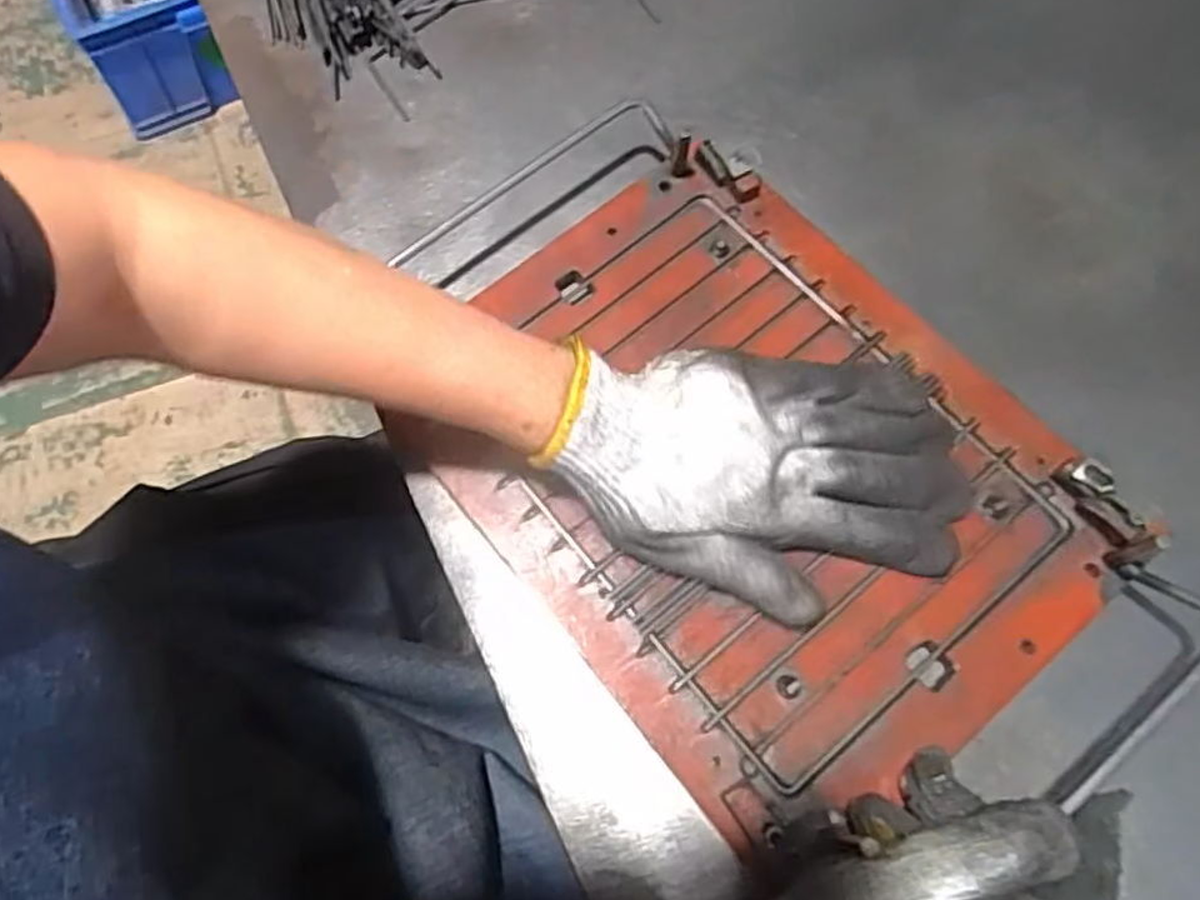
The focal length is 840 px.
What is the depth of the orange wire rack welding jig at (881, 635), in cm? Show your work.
Edges: (518, 262), (973, 741)
Actual span ≈ 31.7 cm
Apparent span = √((973 - 518)² + (741 - 262)²) = 661 px
Distance from the camera = focal length × actual span / apparent span = 840 × 31.7 / 661 = 40.3 cm
